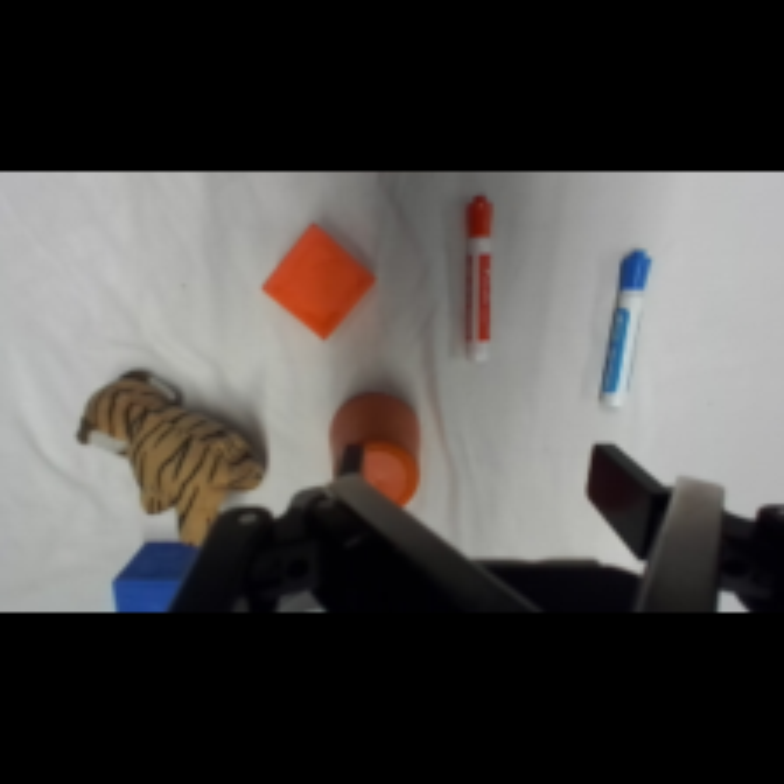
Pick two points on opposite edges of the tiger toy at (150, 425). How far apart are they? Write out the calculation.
Physical span ≈ 11.5 cm
Opposite edges: (110, 384), (223, 498)
Span in pixels = √((223 − 110)² + (498 − 384)²) = 161 px
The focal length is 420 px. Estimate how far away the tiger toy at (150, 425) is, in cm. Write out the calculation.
Depth = focal length × physical span / span in pixels = 420 × 11.5 / 161 = 30.0 cm
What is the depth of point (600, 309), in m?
0.351
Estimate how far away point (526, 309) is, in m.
0.347
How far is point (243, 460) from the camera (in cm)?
29.4
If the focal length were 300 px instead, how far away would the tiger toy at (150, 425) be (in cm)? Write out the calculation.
Depth = focal length × physical span / span in pixels = 300 × 11.5 / 161 = 21.4 cm
